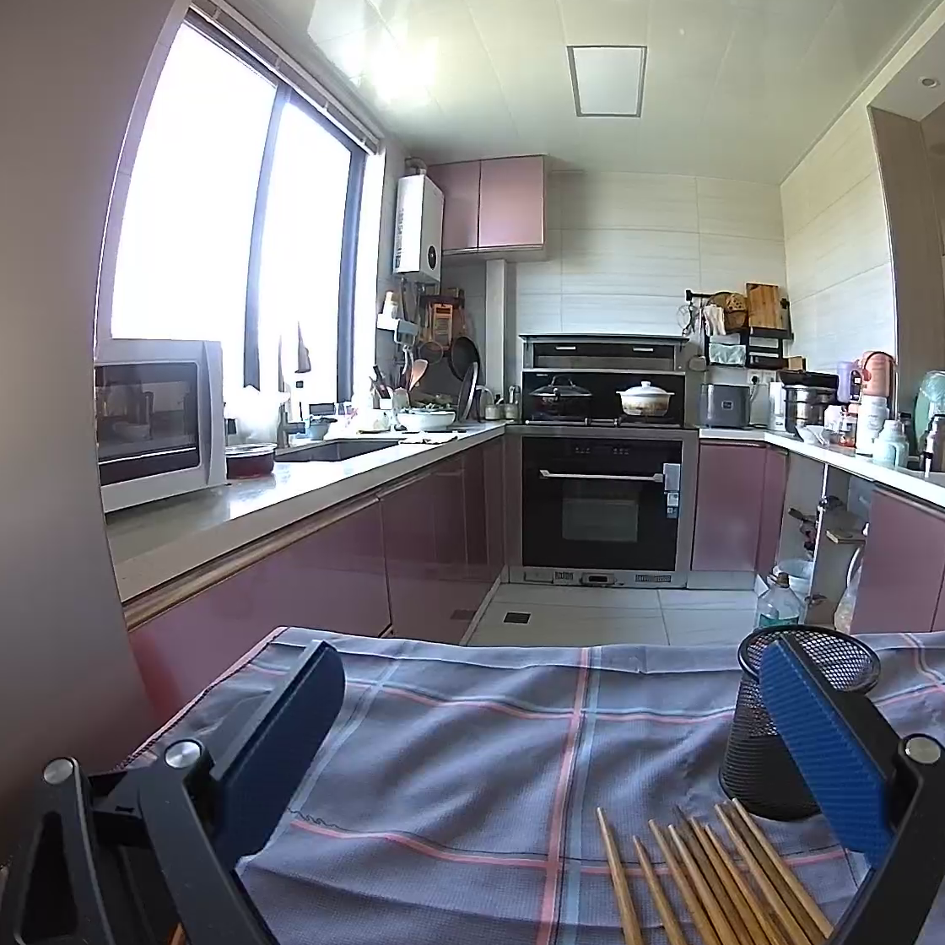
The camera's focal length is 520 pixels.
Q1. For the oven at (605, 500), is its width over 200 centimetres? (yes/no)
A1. No

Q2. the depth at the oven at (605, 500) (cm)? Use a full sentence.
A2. Seen from the camera, the oven at (605, 500) lies at a depth of 246.4 centimetres.

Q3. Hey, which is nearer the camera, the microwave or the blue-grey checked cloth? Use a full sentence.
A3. Weighing the microwave against the blue-grey checked cloth for camera distance, the nearer is the blue-grey checked cloth.

